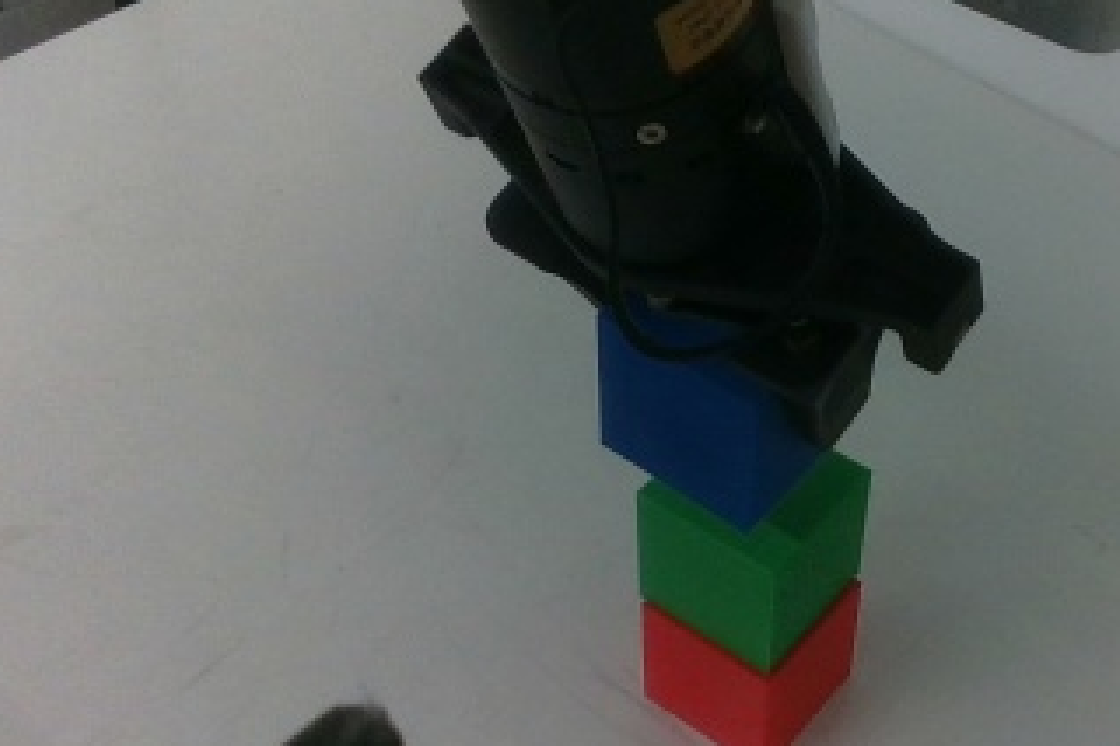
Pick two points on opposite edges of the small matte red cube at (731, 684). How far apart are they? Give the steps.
Real size ≈ 6.5 cm
Opposite edges: (649, 693), (847, 673)
Apparent size = sqrt((847 - 649)^2 + (693 - 673)^2) = 199 px
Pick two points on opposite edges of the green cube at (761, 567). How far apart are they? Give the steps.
Real size ≈ 6.7 cm
Opposite edges: (642, 587), (860, 552)
Apparent size = sqrt((860 - 642)^2 + (587 - 552)^2) = 221 px
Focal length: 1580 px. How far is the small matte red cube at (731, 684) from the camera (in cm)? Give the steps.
Depth = focal length * real size / apparent size = 1580 * 6.5 / 199 = 51.6 cm
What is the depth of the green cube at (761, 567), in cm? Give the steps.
Depth = focal length * real size / apparent size = 1580 * 6.7 / 221 = 47.9 cm
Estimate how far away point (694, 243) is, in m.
0.324
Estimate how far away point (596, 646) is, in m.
0.536
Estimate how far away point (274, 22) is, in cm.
78.4
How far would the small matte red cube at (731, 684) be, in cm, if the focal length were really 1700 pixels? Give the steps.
Depth = focal length * real size / apparent size = 1700 * 6.5 / 199 = 55.5 cm
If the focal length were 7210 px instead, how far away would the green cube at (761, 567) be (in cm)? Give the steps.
Depth = focal length * real size / apparent size = 7210 * 6.7 / 221 = 218.6 cm
